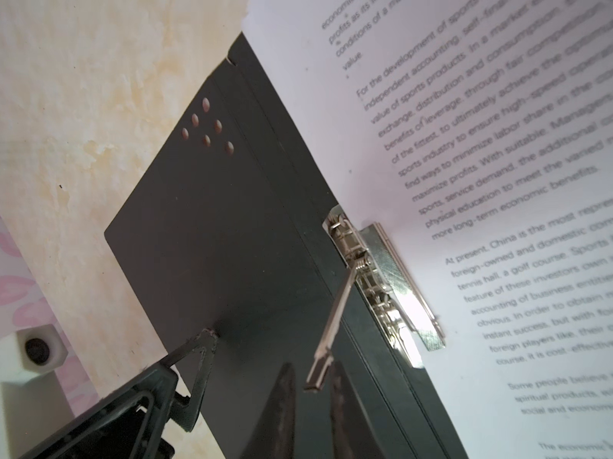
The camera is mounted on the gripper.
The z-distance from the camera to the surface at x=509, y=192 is 4.1 inches.
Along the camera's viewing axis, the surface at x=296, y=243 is 6.4 inches out.
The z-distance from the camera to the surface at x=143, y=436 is 5.3 inches.
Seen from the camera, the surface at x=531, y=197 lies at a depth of 4.0 inches.
